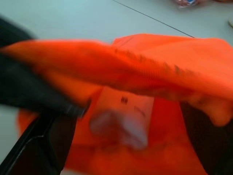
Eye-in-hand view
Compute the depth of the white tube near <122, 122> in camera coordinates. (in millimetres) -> 92 millimetres
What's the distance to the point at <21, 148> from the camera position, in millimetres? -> 53 millimetres
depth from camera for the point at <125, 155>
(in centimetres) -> 9.3 centimetres
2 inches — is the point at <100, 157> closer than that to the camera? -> no
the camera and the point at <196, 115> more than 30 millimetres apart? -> yes
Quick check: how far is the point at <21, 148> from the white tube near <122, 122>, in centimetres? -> 5.6 centimetres
